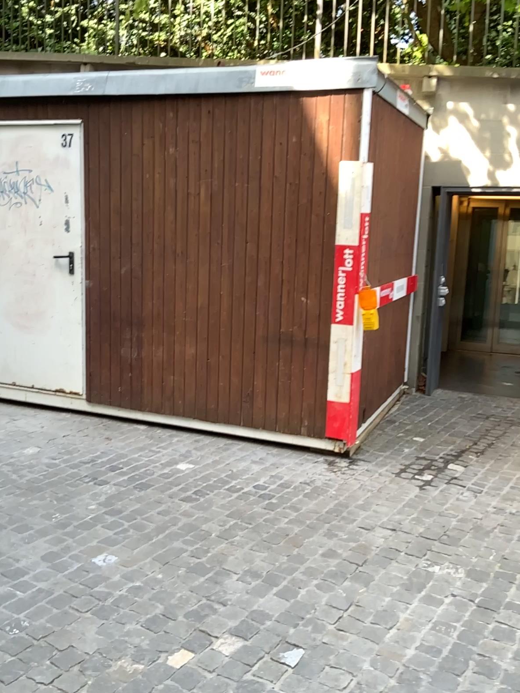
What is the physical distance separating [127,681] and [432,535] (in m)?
1.74

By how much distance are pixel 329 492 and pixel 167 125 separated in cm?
263

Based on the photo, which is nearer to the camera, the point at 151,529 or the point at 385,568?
the point at 385,568

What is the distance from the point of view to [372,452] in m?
4.73

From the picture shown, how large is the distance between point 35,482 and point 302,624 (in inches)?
76.1

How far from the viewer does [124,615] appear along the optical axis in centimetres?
273

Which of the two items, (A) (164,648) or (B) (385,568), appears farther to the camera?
(B) (385,568)

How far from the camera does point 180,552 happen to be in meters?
3.24

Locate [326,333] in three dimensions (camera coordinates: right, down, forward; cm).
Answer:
(42, -8, 451)

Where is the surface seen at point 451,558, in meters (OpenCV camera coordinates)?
(0.89, 0.98, 3.29)

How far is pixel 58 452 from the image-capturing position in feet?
14.7

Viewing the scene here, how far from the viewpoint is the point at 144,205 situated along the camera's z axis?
487 centimetres

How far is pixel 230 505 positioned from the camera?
149 inches

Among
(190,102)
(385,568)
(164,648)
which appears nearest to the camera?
(164,648)

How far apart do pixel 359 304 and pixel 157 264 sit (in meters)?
1.46

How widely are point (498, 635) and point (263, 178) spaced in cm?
297

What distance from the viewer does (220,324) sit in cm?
479

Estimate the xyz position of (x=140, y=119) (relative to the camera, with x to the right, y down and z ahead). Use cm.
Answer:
(-82, -156, 481)

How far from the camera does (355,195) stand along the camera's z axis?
4.49 meters

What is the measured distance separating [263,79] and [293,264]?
117cm

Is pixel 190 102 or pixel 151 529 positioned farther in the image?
pixel 190 102

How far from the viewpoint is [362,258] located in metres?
4.55

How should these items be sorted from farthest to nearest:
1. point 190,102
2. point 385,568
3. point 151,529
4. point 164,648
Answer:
point 190,102 > point 151,529 > point 385,568 > point 164,648
